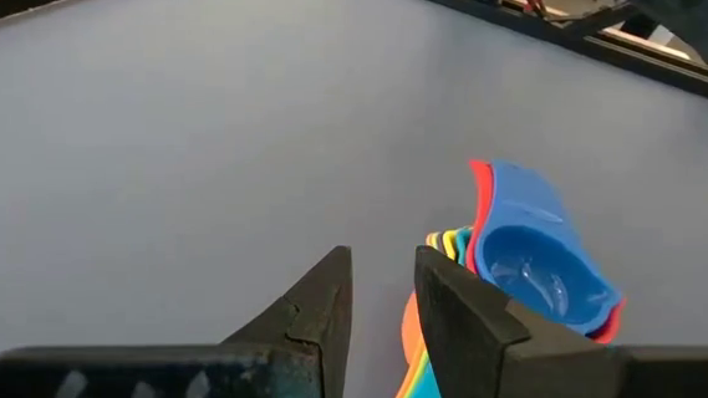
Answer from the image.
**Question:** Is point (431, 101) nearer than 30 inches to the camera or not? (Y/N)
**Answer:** Y

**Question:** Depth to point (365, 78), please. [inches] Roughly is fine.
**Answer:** Roughly 15 inches from the viewpoint.

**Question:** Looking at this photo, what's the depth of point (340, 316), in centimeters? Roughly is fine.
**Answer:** That's 8 centimeters.

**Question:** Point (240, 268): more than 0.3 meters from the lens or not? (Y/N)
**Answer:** N

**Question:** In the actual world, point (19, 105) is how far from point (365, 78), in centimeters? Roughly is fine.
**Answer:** They're about 27 centimeters apart.

